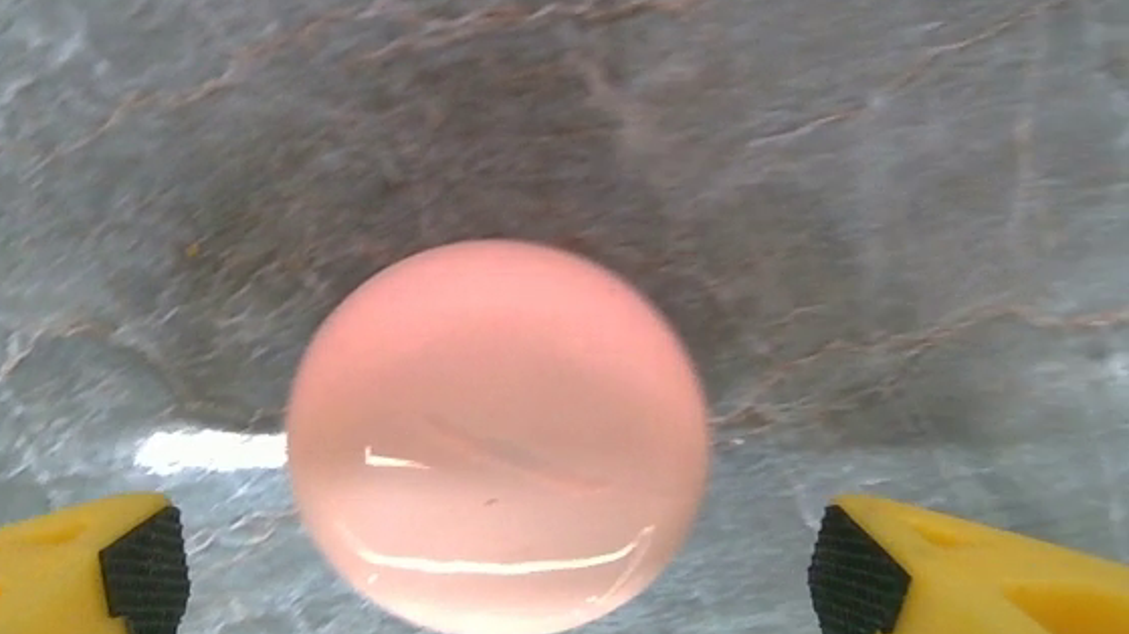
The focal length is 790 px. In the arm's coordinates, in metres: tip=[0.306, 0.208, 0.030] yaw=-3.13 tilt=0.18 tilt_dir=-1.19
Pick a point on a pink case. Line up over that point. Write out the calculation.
Pink case: at (495, 437)
Spot straight below the gripper: (497, 530)
Gap right in the image ≈ 0.000 m
Gap up in the image ≈ 0.016 m
Image right, in the arm's axes = (cos(yaw), sin(yaw)) = (cos(-3.13), sin(-3.13)) = (-1.000, -0.012)
Image up, in the arm's axes = (-sin(yaw), cos(yaw)) = (0.012, -1.000)
Move = gap right × image right + gap up × image up = 0.000 × (-1.000, -0.012) + 0.016 × (0.012, -1.000) = (0.000, -0.016) m
Target = tip + move = (0.306, 0.208) + (0.000, -0.016) = (0.306, 0.192) m
Distance to move = √(0.000² + (-0.016)²) = 0.016 m
Already lined up (within 0.02 m)? 0.016 < 0.02, so yes
